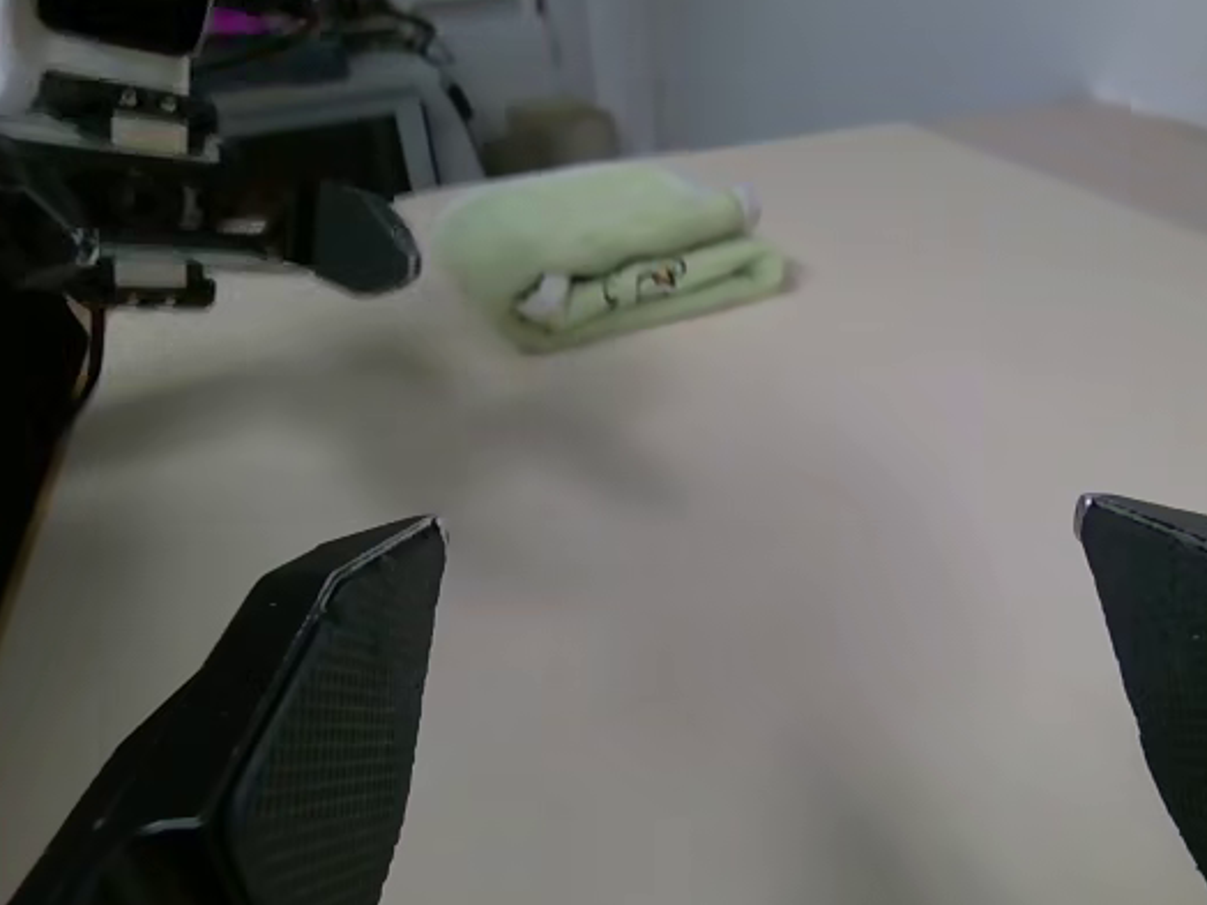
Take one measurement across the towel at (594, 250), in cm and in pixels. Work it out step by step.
Physical size ≈ 15.2 cm
Edges: (461, 285), (758, 209)
Apparent size = √((758 - 461)² + (285 - 209)²) = 307 px
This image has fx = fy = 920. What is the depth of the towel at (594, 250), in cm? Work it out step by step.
Depth = focal length × physical size / apparent size = 920 × 15.2 / 307 = 45.6 cm
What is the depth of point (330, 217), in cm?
24.8
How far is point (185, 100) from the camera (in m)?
0.244
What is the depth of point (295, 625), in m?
0.068
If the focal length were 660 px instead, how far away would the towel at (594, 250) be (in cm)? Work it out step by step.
Depth = focal length × physical size / apparent size = 660 × 15.2 / 307 = 32.7 cm
